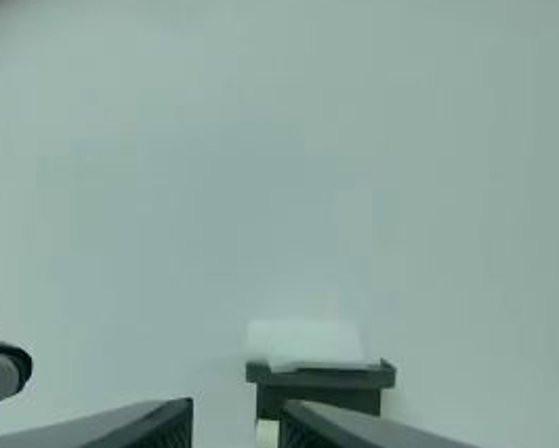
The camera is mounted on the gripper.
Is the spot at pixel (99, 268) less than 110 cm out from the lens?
Yes
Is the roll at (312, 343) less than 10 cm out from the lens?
No
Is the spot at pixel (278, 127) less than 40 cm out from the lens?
No
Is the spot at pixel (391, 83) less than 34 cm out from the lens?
No
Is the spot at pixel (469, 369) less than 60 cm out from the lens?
Yes
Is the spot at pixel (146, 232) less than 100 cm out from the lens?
Yes
